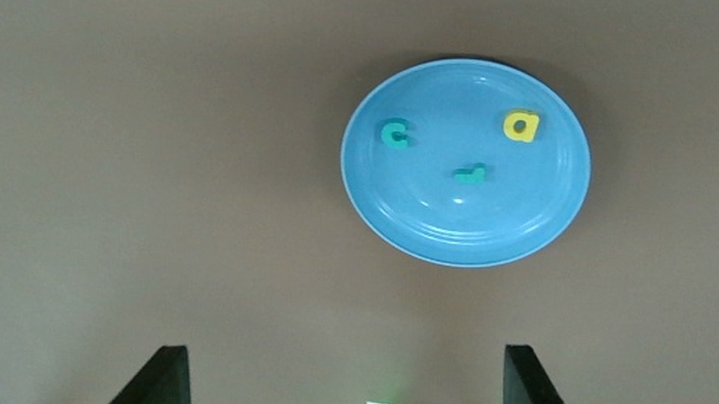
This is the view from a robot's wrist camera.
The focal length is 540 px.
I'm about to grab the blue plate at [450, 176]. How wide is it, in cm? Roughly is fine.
Probably around 20 cm.
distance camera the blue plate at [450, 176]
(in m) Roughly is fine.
It's roughly 0.46 m from the lens.
